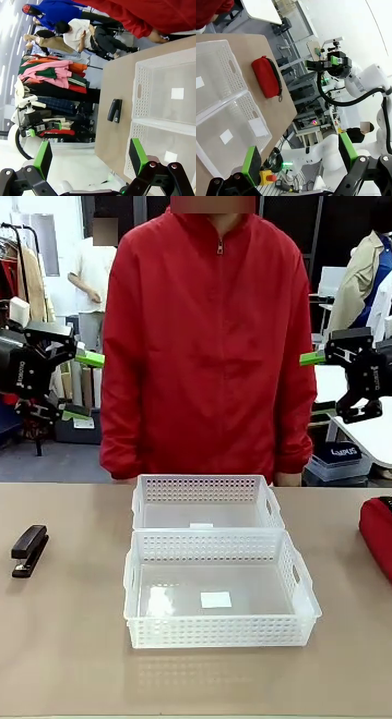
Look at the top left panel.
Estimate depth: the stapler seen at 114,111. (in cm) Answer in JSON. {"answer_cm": 70}
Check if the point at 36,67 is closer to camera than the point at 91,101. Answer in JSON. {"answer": true}
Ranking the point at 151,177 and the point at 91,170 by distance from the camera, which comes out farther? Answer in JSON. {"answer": "point at 91,170"}
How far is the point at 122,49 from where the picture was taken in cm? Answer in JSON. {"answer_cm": 192}
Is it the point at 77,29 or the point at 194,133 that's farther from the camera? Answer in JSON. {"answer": "point at 77,29"}
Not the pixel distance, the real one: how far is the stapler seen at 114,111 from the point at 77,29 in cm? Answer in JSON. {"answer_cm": 185}
